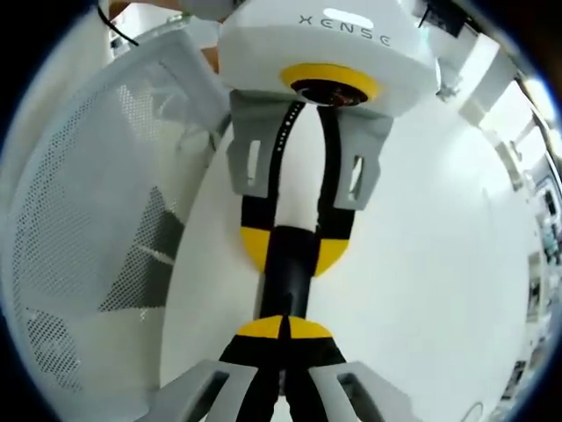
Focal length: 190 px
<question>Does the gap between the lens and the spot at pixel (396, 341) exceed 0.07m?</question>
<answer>Yes</answer>
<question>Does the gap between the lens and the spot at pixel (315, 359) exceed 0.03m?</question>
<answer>Yes</answer>
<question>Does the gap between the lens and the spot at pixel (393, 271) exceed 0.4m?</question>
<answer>No</answer>
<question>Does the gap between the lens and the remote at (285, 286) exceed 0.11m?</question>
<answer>Yes</answer>
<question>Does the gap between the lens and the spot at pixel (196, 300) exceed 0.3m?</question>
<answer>No</answer>
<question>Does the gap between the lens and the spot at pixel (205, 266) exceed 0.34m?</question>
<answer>No</answer>
